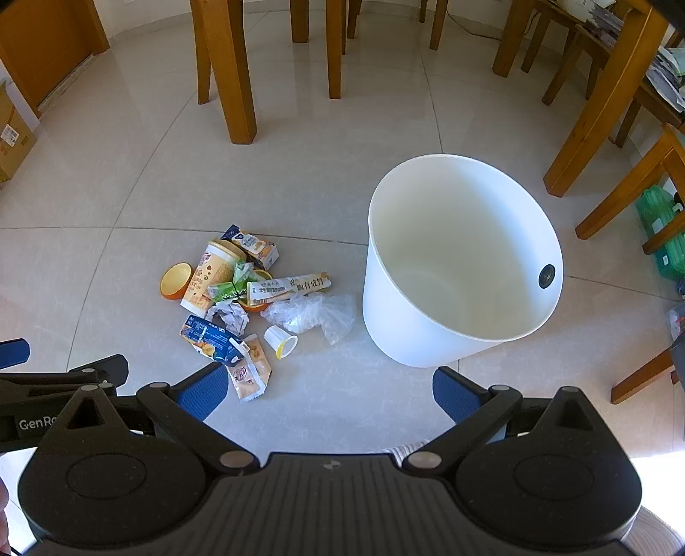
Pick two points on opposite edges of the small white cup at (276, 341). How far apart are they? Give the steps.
True size ≈ 5.3 cm
Endpoints: (263, 335), (292, 350)
Size in pixels = √((292 − 263)² + (350 − 335)²) = 33 px
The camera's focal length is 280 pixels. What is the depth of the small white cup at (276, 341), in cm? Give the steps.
Distance = focal length × true size ÷ size in pixels = 280 × 5.3 ÷ 33 = 45.0 cm
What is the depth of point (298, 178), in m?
0.567
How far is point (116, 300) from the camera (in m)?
0.454
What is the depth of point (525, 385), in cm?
43.6
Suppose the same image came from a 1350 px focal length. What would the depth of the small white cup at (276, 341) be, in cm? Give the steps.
Distance = focal length × true size ÷ size in pixels = 1350 × 5.3 ÷ 33 = 216.8 cm
